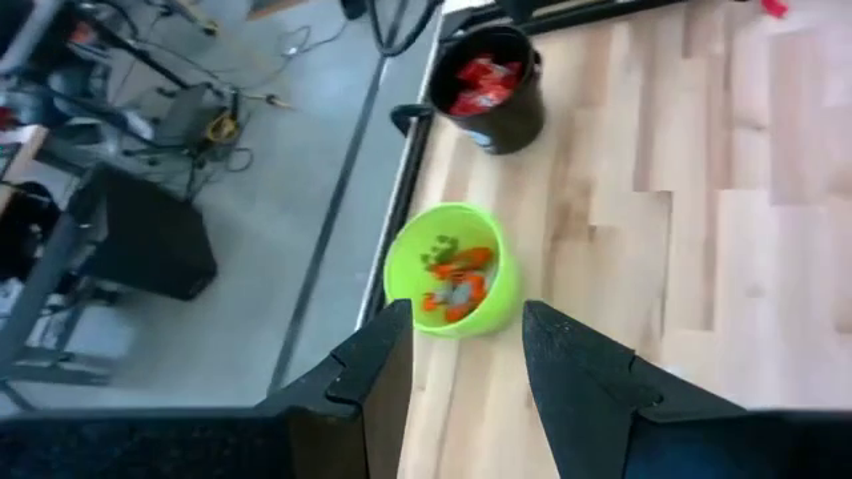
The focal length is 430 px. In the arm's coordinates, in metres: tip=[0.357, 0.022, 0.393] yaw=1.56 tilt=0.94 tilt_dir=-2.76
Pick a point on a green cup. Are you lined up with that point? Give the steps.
Green cup: at (454, 220)
Spot straight below the gripper: (636, 432)
Offset right in the picture ≈ -0.145 m
Offset up in the picture ≈ 0.235 m
Picture right, in the arm's axes = (cos(yaw), sin(yaw)) = (cos(1.56), sin(1.56)) = (0.011, 1.000)
Picture up, in the arm's axes = (-sin(yaw), cos(yaw)) = (-1.000, 0.011)
Move = offset right × picture right + offset up × picture up = -0.145 × (0.011, 1.000) + 0.235 × (-1.000, 0.011) = (-0.237, -0.142) m
Goal = tip + move = (0.357, 0.022) + (-0.237, -0.142) = (0.120, -0.120) m
Length of the move = √((-0.237)² + (-0.142)²) = 0.276 m
Lined up (within 0.02 m)? 0.276 ≥ 0.02, so no
